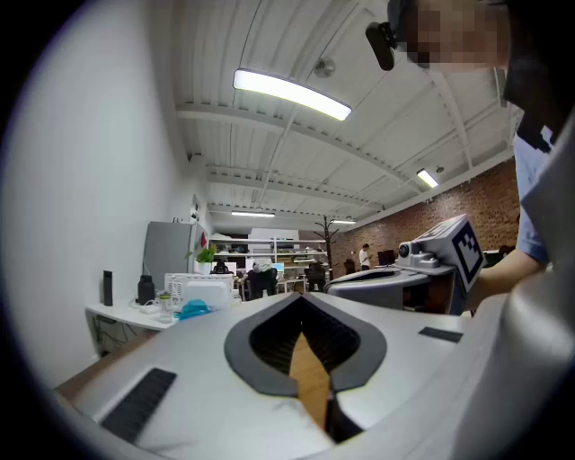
Prompt: In three-dimensional space, how far apart are the blue bag @ (x=194, y=310) and the point at (x=231, y=257)? (in meters) Reply in plain English.
Response: Measured in 3D, the distance from the blue bag @ (x=194, y=310) to the point at (x=231, y=257) is 3.29 meters.

Prompt: Which object has the greater depth, the point at (x=253, y=110) or the blue bag @ (x=194, y=310)? Reply in plain English.
Response: Of the point at (x=253, y=110) and the blue bag @ (x=194, y=310), the more remote from the camera is the point at (x=253, y=110).

Prompt: What is the direct line distance between the point at (x=209, y=210) and the point at (x=365, y=196)? (in meters) Reply in plain English.
Response: The straight-line distance between the point at (x=209, y=210) and the point at (x=365, y=196) is 4.46 meters.

